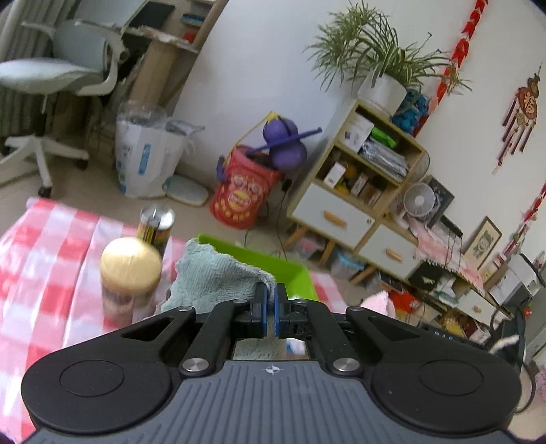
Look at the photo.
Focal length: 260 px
Question: What's the camera depth reading for the taller can at (156, 227)?
Answer: 32.2 cm.

Question: What's the camera depth reading for the spot at pixel (254, 119)?
Answer: 120.9 cm.

Question: What's the camera depth reading for the white bag at (147, 164)?
Answer: 97.1 cm.

Question: What's the camera depth reading for the green bin at (273, 265)?
Answer: 52.5 cm.

Question: What's the camera depth reading for the gold-lidded jar at (130, 273)?
Answer: 26.3 cm.

Question: What's the camera depth reading for the light blue fuzzy cloth at (215, 278)?
Answer: 14.6 cm.

Question: Need depth of the red basket at (242, 195) from the camera.
Answer: 113.9 cm.

